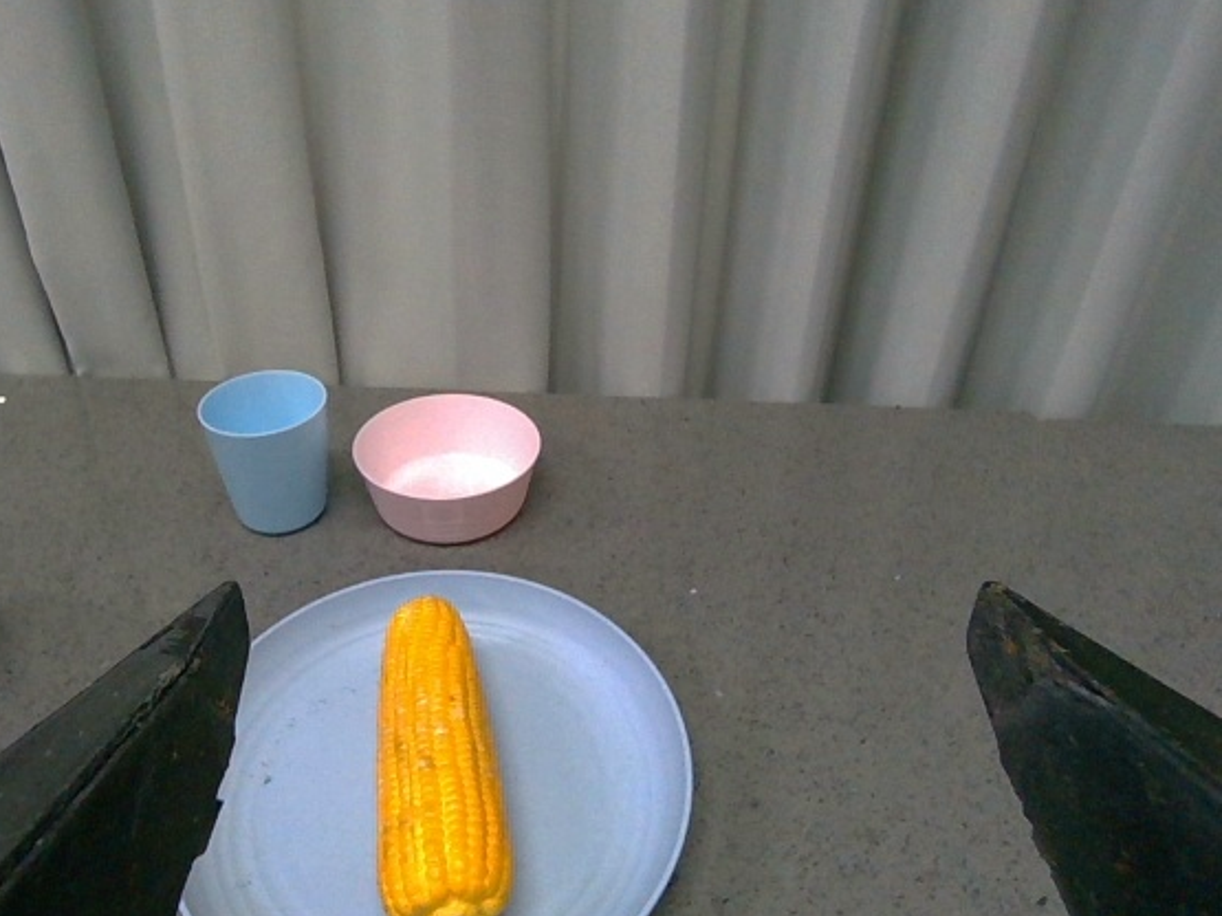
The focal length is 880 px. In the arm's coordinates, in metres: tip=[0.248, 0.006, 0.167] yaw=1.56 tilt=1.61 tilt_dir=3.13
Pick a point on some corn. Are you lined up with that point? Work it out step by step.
Corn: at (445, 848)
Spot straight below the gripper: below the picture
Offset right in the picture ≈ -0.040 m
Offset up in the picture ≈ 0.130 m
Picture right, in the arm's axes = (cos(yaw), sin(yaw)) = (cos(1.56), sin(1.56)) = (0.011, 1.000)
Picture up, in the arm's axes = (-sin(yaw), cos(yaw)) = (-1.000, 0.011)
Move = offset right × picture right + offset up × picture up = -0.040 × (0.011, 1.000) + 0.130 × (-1.000, 0.011) = (-0.130, -0.039) m
Target = tip + move = (0.248, 0.006) + (-0.130, -0.039) = (0.118, -0.033) m
Length of the move = √((-0.130)² + (-0.039)²) = 0.136 m
Lined up (within 0.02 m)? 0.136 ≥ 0.02, so no
